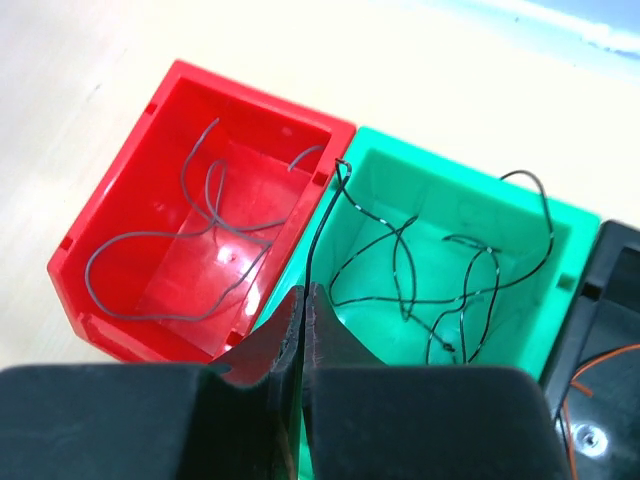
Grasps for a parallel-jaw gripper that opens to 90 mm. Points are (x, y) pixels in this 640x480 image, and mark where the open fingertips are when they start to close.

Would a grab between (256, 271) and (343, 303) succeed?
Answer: No

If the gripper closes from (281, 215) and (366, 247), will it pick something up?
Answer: Yes

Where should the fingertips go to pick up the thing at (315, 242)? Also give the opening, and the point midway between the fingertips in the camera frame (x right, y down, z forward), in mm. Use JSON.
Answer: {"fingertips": [[301, 215], [350, 232]], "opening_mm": 26, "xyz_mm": [2, -9, 191]}

